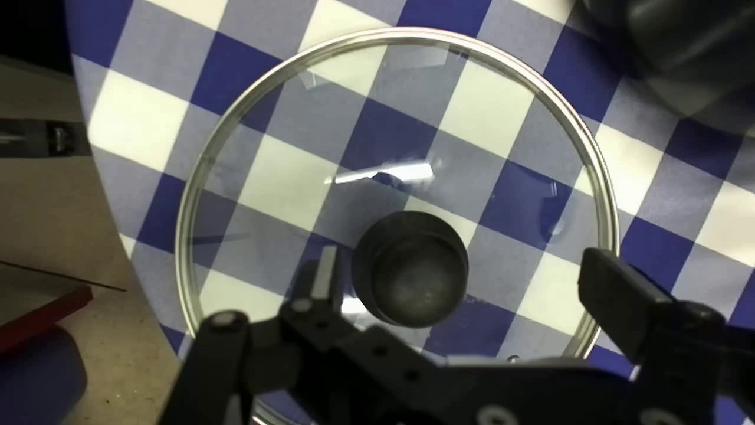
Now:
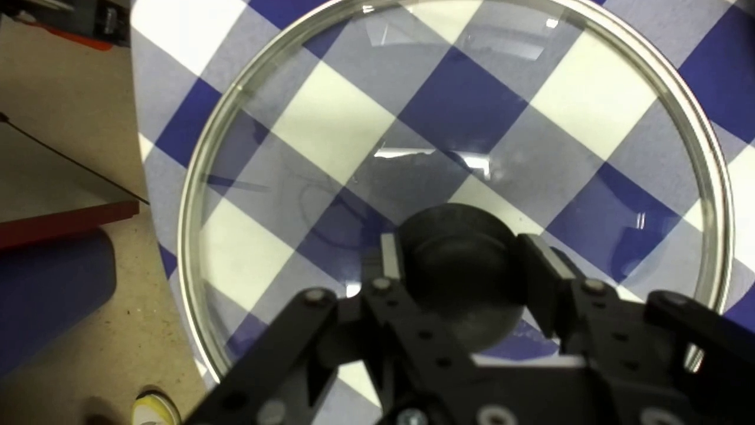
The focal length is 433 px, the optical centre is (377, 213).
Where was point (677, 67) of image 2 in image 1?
[541, 73]
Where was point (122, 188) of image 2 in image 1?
[68, 276]
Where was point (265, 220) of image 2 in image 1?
[251, 276]
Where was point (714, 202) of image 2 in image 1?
[593, 165]
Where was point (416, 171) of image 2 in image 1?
[366, 203]
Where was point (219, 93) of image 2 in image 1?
[184, 181]
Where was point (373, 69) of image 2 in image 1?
[310, 131]
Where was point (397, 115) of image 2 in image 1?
[339, 163]
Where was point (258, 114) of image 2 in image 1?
[222, 191]
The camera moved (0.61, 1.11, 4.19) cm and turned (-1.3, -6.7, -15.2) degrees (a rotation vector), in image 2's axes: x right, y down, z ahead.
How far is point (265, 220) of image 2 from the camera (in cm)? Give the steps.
In image 1: (251, 276)
Lens distortion: small
Without the rotation = (251, 276) rotated by (1.3, 6.7, 15.2) degrees = (294, 237)
Shift in x = 294 - 265 = 29 px
Pixels from centre = 294 - 377 = -83 px
Depth = (focal length * move right - pixels from centre * move ahead) / shift = (433 * 0.61 - (-83) * 4.19) / 29 = (264.13 - (-347.77)) / 29 = 611.9 / 29 = 21.1 cm
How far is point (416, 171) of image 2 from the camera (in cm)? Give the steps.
In image 1: (366, 203)
Lens distortion: small
Without the rotation = (366, 203) rotated by (1.3, 6.7, 15.2) degrees = (420, 197)
Shift in y = 197 - 171 = 26 px
Pixels from centre = 197 - 213 = -16 px
Depth = (focal length * move down - pixels from centre * move ahead) / shift = (433 * 1.11 - (-16) * 4.19) / 26 = (480.63 - (-67.04)) / 26 = 547.67 / 26 = 21.1 cm
